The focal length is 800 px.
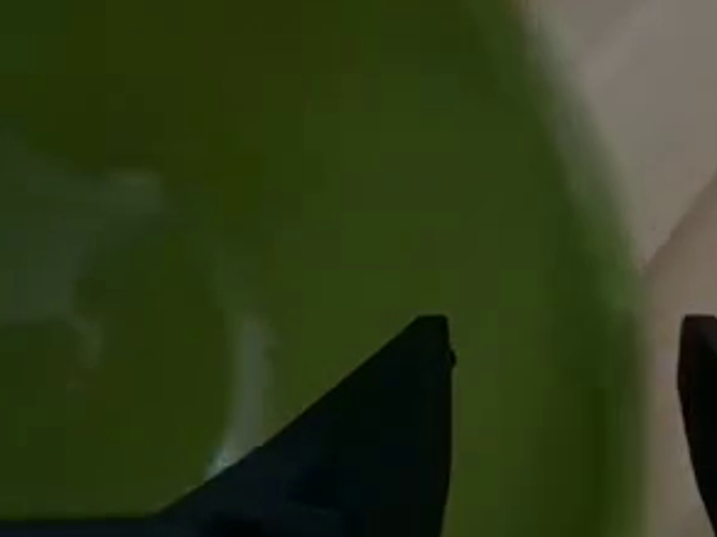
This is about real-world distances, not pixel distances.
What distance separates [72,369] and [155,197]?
0.041 m

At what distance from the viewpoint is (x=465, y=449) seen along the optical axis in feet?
0.618

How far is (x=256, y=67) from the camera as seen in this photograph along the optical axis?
0.601ft

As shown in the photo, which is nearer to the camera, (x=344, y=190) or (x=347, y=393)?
(x=347, y=393)

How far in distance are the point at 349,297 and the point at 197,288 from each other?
34mm

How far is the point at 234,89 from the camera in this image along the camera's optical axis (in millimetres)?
185

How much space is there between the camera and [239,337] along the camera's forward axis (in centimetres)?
19.1

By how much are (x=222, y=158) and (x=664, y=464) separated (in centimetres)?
13.9

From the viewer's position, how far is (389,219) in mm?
187

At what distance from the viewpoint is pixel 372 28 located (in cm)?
17.7

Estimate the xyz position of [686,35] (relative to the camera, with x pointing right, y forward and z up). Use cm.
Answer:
(9.2, 20.9, 6.6)

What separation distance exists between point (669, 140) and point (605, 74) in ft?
0.086

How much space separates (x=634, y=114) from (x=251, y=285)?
0.361 feet

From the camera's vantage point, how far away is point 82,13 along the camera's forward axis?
182 mm

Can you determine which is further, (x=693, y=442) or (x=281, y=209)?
(x=281, y=209)

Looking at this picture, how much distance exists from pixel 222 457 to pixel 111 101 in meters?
0.083

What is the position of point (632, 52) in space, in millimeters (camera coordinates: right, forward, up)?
(75, 206, 59)

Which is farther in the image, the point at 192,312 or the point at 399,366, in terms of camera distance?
the point at 192,312

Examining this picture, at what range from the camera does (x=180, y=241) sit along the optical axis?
0.626ft

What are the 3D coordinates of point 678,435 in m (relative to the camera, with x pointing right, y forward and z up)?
(0.087, 0.209, -0.046)

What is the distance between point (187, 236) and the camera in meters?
0.191
